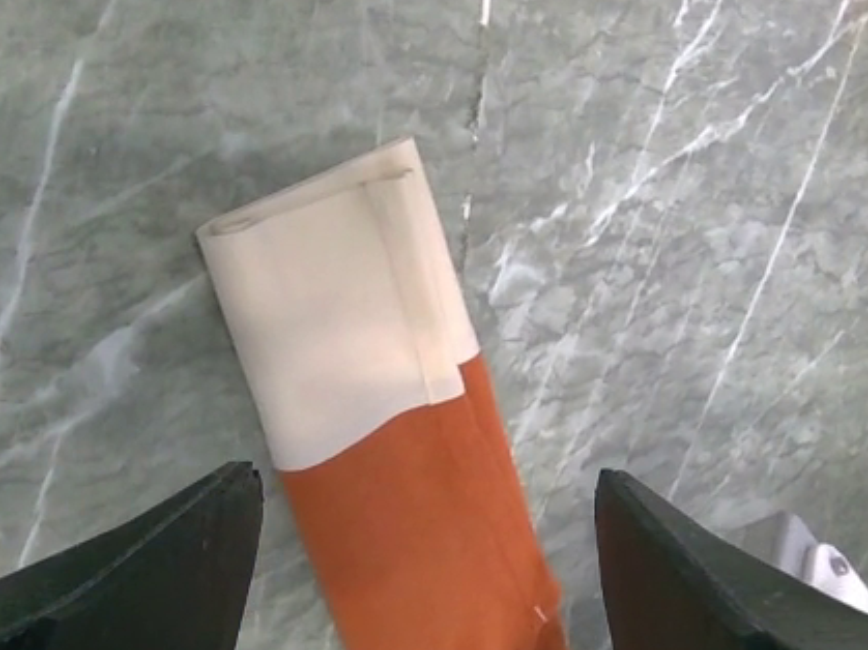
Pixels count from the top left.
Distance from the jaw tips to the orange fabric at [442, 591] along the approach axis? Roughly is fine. 48 millimeters
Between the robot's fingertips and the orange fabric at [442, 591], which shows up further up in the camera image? the robot's fingertips
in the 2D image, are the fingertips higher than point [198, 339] no
